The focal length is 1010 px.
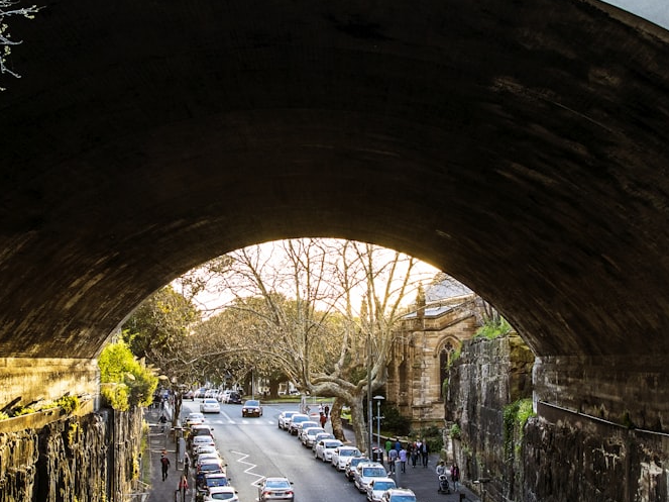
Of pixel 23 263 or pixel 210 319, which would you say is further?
pixel 210 319

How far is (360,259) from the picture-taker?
143 feet

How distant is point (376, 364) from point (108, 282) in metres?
25.2

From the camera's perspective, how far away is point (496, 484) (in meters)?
35.3

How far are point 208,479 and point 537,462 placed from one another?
53.3ft

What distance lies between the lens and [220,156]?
50.6 feet

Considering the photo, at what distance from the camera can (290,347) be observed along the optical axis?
151 ft

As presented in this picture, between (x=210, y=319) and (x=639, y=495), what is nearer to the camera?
(x=639, y=495)

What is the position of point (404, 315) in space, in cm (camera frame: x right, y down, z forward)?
(320, 298, 4698)

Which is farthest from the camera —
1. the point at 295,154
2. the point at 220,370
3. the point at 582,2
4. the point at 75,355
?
the point at 220,370

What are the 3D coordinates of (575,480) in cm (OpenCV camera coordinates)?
(503, 479, 2148)

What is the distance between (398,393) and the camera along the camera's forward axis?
68.8m

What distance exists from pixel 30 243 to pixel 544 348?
45.8 ft

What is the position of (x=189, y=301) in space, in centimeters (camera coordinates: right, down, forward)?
(-686, 238, 4760)

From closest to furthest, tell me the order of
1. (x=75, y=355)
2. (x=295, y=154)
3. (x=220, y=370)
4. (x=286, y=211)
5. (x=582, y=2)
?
(x=582, y=2) < (x=295, y=154) < (x=286, y=211) < (x=75, y=355) < (x=220, y=370)

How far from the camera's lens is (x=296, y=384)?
1881 inches

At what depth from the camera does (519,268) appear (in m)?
20.3

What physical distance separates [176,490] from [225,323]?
45.0 ft

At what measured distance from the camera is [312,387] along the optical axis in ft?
154

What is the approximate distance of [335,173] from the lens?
1736 cm

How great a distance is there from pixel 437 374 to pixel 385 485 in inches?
1255

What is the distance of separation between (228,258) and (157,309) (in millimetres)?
9429

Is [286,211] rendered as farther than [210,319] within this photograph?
No
